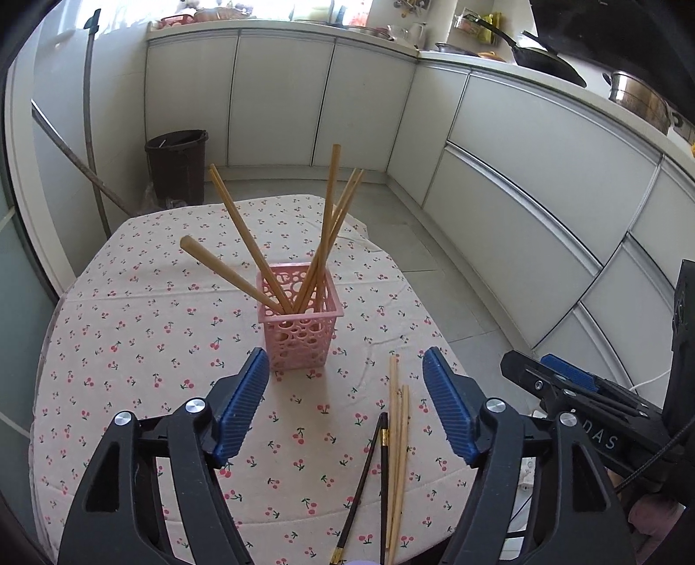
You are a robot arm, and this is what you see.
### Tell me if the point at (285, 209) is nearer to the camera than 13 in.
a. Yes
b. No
b.

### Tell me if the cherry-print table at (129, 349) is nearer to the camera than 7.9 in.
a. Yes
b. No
b.

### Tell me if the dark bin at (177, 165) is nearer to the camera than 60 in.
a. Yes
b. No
a.

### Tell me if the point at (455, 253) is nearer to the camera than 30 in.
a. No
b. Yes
a.

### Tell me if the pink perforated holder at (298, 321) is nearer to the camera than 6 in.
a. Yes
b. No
b.

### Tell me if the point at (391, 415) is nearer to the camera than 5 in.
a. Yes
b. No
b.

